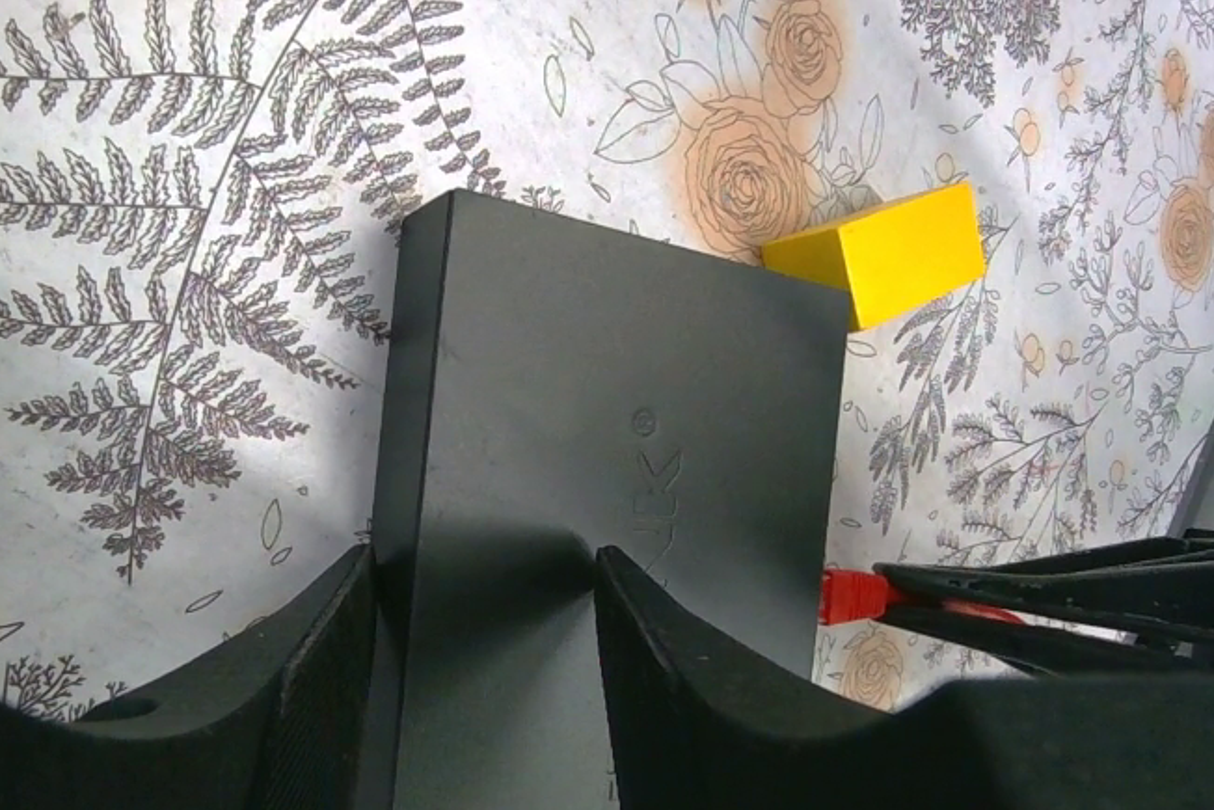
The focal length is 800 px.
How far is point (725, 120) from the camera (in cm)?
19.2
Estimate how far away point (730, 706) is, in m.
0.074
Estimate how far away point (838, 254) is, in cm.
18.0
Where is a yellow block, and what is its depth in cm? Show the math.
Location: (896, 254)
Edges: (861, 213), (896, 315)
Size in the image = sqrt((896 - 861)^2 + (315 - 213)^2) = 108 px
Real size ≈ 2.6 cm
Distance = focal length * real size / size in the image = 800 * 2.6 / 108 = 19.3 cm
